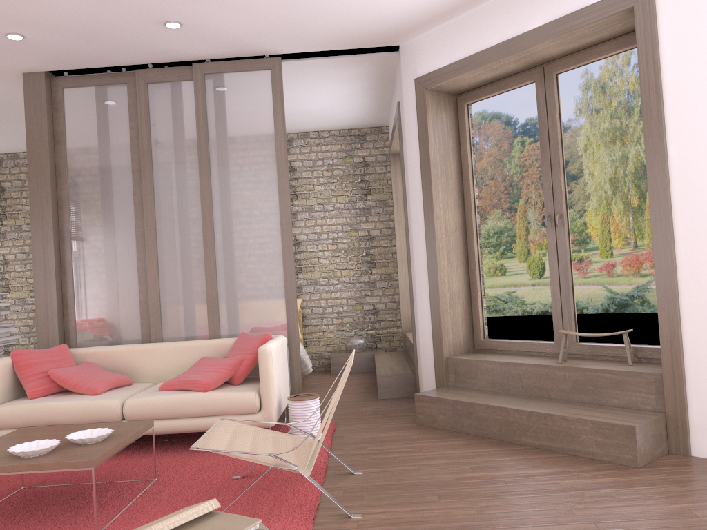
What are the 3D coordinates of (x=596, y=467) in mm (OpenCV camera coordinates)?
(1412, 1176, 3553)

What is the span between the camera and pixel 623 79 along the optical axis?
4.27m

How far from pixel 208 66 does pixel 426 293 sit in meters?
2.81

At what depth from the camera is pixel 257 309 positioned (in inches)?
214

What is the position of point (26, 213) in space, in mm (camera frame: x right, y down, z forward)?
(-4473, -704, 8378)

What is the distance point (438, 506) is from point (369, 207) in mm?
5543

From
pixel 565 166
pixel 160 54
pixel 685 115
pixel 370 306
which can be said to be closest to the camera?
pixel 685 115

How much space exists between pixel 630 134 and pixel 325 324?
493cm

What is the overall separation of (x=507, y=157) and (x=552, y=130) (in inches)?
18.0

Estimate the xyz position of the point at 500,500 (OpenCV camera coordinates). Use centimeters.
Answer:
(75, 121, 314)

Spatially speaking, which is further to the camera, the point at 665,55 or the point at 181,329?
the point at 181,329

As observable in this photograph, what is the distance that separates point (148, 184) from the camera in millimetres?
5529

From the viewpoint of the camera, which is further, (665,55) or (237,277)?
(237,277)

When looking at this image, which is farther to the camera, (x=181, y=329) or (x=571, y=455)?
(x=181, y=329)

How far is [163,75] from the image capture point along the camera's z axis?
5550 mm

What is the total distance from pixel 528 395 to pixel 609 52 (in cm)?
253

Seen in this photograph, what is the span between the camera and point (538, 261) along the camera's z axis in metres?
4.84

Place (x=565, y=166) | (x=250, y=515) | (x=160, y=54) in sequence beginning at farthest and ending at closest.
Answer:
(x=160, y=54)
(x=565, y=166)
(x=250, y=515)

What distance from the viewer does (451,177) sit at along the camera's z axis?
5.34m

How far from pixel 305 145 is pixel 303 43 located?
10.1ft

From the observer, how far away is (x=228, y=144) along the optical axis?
5486 mm

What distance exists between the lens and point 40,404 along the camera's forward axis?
4.41 meters

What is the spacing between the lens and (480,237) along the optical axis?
5.29m
